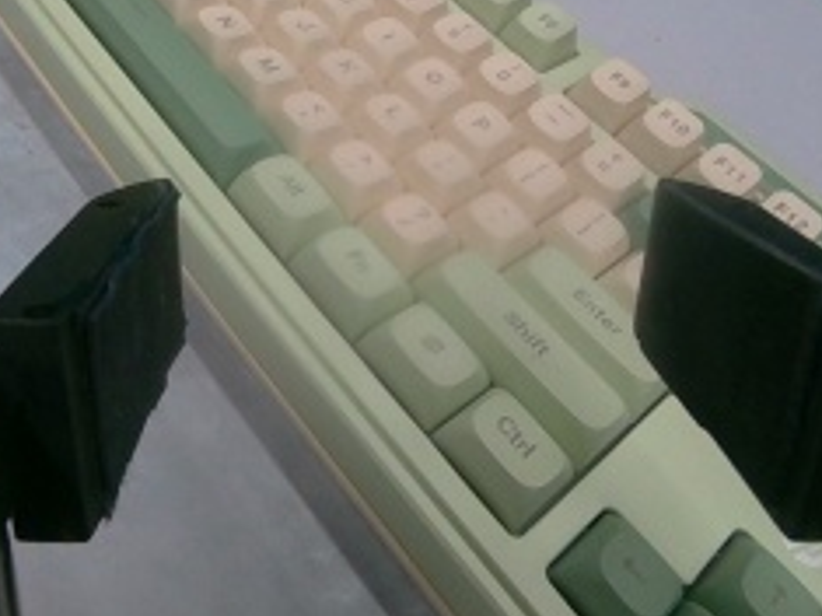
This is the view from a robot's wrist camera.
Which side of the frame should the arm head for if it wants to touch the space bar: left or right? left
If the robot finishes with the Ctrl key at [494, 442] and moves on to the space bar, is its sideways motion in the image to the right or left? left
